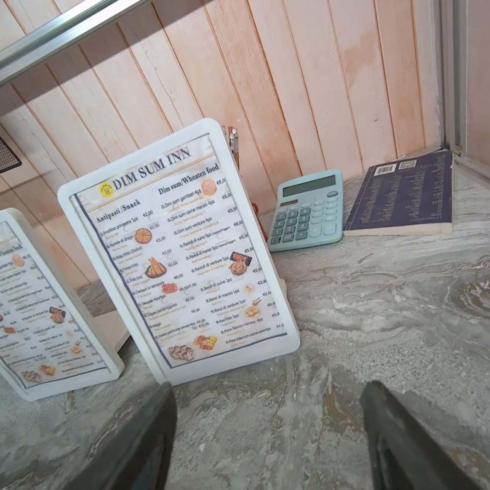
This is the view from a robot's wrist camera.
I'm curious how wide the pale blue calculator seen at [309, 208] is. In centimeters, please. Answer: 11.8 centimeters
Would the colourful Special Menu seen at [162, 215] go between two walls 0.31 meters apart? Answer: yes
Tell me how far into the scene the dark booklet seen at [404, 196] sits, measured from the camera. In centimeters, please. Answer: 39.6 centimeters
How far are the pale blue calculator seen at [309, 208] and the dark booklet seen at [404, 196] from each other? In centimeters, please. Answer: 14.4 centimeters
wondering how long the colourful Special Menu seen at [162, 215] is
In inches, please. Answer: 7.8 inches
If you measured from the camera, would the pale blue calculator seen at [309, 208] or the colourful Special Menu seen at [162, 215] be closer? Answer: the colourful Special Menu
